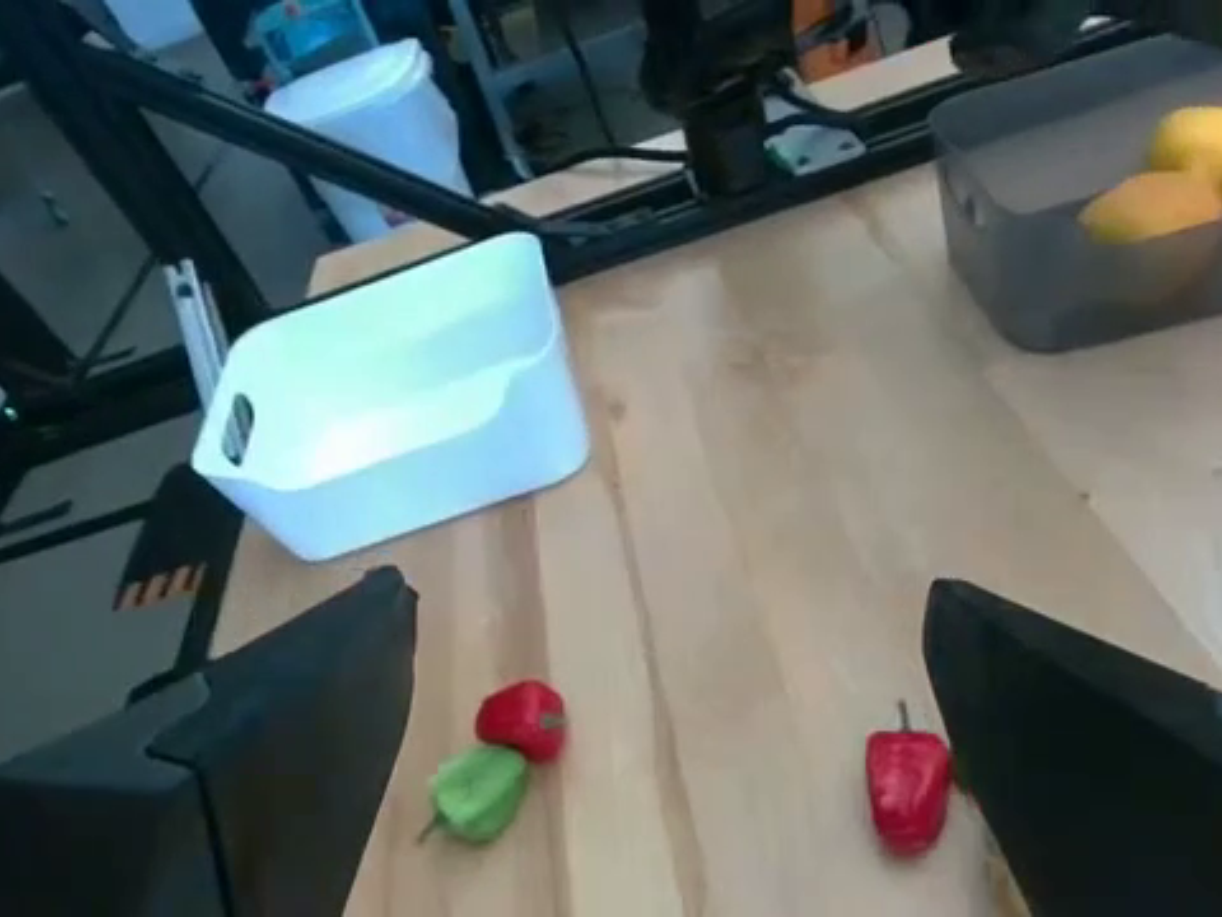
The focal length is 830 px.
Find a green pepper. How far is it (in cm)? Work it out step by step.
Pixel: (479, 785)
Edge pixels: (431, 791), (522, 796)
Apparent size = sqrt((522 - 431)^2 + (796 - 791)^2) = 91 px
Actual size ≈ 3.4 cm
Depth = focal length * actual size / apparent size = 830 * 3.4 / 91 = 31.0 cm
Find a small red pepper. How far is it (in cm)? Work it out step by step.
Pixel: (518, 717)
Edge pixels: (477, 720), (563, 720)
Apparent size = 563 - 477 = 86 px
Actual size ≈ 3.5 cm
Depth = focal length * actual size / apparent size = 830 * 3.5 / 86 = 33.8 cm
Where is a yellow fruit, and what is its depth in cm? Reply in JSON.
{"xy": [1202, 143], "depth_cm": 39.3}
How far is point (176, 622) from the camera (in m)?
1.838
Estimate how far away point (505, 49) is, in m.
2.811
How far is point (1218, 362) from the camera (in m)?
0.367
